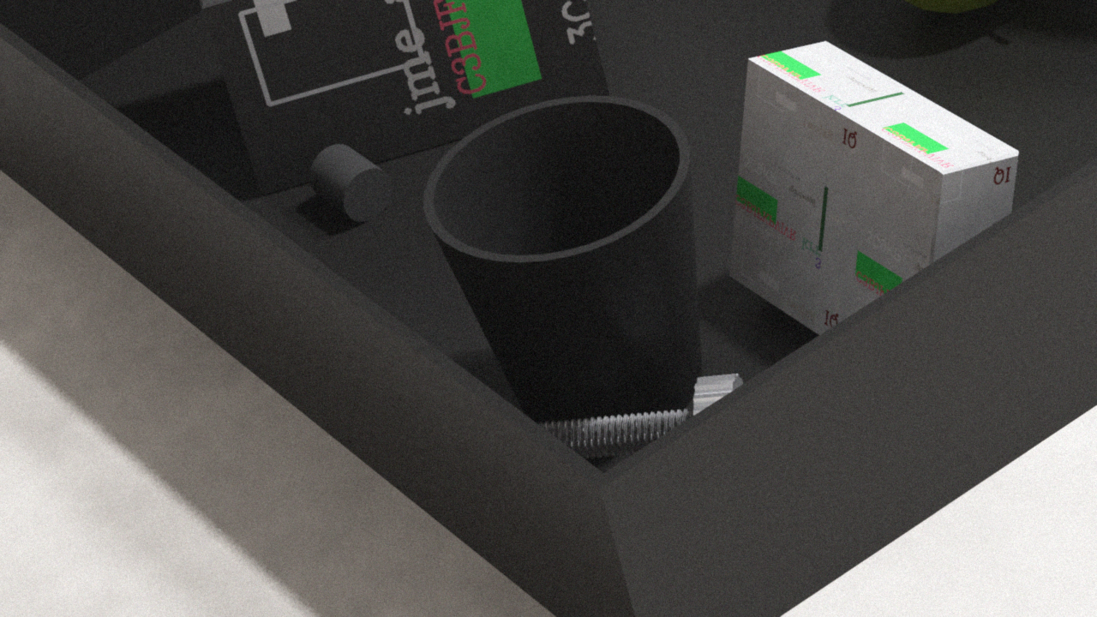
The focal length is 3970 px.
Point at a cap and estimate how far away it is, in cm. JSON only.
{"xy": [350, 182], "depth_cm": 124.5}
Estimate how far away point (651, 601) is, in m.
1.042
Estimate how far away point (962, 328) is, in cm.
106.9
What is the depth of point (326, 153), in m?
1.258
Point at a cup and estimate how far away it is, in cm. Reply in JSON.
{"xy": [591, 297], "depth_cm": 110.0}
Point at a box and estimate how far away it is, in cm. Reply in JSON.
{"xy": [853, 183], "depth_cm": 111.7}
